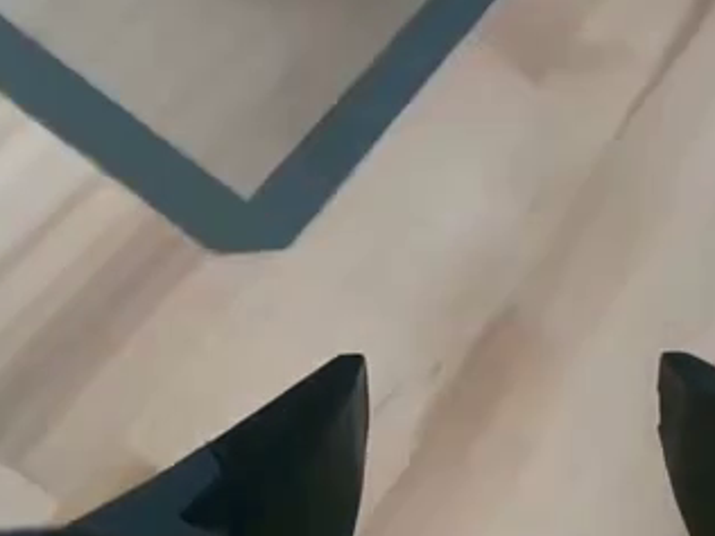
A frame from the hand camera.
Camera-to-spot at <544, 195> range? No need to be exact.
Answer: 34 centimetres
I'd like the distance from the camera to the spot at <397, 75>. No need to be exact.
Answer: 34 centimetres
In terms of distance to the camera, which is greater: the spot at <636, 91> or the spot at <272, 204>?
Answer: the spot at <636, 91>
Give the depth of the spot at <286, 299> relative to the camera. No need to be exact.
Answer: 30 centimetres
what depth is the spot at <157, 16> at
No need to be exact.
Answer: 32 centimetres
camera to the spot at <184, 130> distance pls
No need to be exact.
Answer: 31 centimetres
